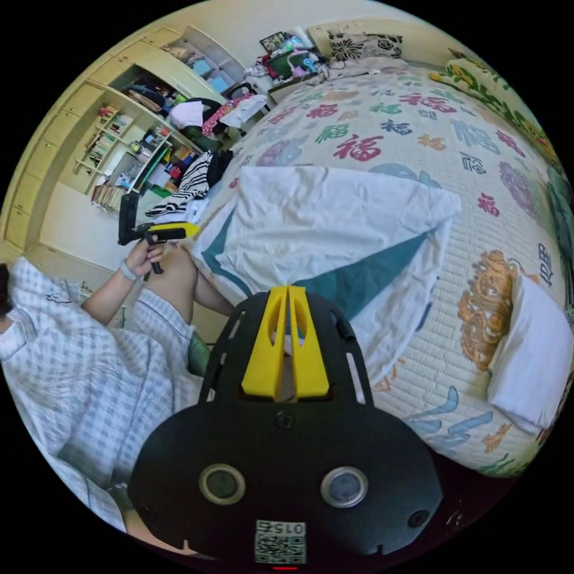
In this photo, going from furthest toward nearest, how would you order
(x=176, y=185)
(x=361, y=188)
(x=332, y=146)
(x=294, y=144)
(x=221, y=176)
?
(x=176, y=185) > (x=221, y=176) > (x=294, y=144) > (x=332, y=146) > (x=361, y=188)

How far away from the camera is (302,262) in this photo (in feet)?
0.817

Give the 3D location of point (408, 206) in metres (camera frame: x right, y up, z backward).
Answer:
(0.168, 0.119, -0.182)

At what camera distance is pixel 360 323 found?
18.7 cm

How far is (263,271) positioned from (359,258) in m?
0.152

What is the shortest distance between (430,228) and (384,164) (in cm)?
14.7

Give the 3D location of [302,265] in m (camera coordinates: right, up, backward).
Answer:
(0.022, 0.039, -0.247)

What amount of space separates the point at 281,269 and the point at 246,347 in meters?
0.198

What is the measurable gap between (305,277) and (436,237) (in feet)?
0.619

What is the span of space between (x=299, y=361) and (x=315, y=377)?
0.033 feet

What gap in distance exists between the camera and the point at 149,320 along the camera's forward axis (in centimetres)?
30.4

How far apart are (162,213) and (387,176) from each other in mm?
661

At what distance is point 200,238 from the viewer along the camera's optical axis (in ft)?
1.419

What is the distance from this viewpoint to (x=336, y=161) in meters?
0.264

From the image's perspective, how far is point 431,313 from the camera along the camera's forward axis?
14.6cm

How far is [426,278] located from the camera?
15.7cm

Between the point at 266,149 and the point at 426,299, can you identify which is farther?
the point at 266,149

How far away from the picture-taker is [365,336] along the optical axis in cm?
18.0

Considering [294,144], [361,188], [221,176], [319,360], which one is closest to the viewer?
[319,360]

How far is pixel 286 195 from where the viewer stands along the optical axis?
306mm

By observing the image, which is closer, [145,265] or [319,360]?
[319,360]

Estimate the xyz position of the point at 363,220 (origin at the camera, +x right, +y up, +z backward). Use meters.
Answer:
(0.106, 0.102, -0.214)

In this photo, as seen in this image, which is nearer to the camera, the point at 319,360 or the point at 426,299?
the point at 319,360
